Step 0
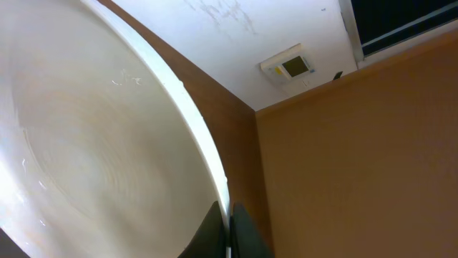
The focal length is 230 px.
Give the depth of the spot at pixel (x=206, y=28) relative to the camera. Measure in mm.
551 mm

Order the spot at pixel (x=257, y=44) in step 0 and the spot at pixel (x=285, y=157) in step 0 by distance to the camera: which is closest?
The spot at pixel (x=257, y=44) in step 0

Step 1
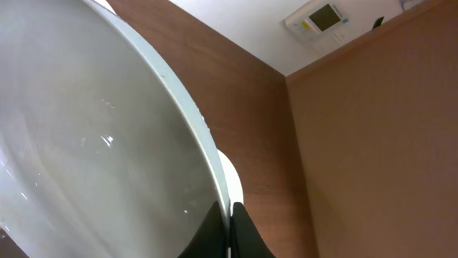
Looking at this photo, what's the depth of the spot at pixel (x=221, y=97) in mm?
555 mm

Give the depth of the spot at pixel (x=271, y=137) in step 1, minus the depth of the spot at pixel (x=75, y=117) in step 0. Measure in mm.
532 mm

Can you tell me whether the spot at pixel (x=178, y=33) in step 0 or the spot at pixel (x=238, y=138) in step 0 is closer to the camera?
The spot at pixel (x=178, y=33) in step 0

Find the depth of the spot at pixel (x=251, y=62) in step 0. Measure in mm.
661 mm

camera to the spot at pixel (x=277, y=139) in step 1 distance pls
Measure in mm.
673 mm

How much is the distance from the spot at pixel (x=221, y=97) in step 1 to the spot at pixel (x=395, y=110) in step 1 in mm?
436 mm

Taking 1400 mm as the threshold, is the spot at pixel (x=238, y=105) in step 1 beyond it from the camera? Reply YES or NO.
NO

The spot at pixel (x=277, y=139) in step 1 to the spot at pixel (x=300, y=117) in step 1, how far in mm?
139 mm

